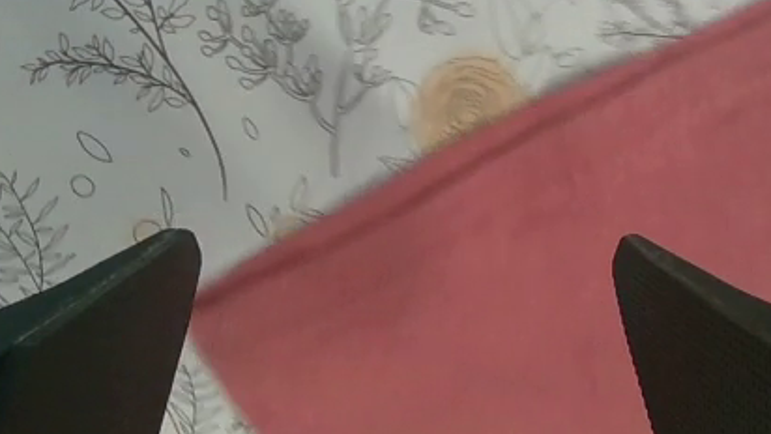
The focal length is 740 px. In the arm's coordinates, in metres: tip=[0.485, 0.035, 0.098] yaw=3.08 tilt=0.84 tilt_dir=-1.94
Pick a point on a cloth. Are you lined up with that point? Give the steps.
Cloth: at (423, 356)
Going straight down, the gripper lands at: (320, 198)
Offset right in the picture ~ 0.033 m
Offset up in the picture ~ -0.053 m
Picture right, in the arm's axes = (cos(yaw), sin(yaw)) = (cos(3.08), sin(3.08)) = (-0.998, 0.062)
Picture up, in the arm's axes = (-sin(yaw), cos(yaw)) = (-0.062, -0.998)
Move = offset right * picture right + offset up * picture up = 0.033 * (-0.998, 0.062) + (-0.053) * (-0.062, -0.998) = (-0.030, 0.055) m
New position = tip + move = (0.485, 0.035) + (-0.030, 0.055) = (0.455, 0.090) m
Distance to move = sqrt((-0.030)**2 + 0.055**2) = 0.063 m
Lined up (within 0.02 m)? 0.063 >= 0.02, so no
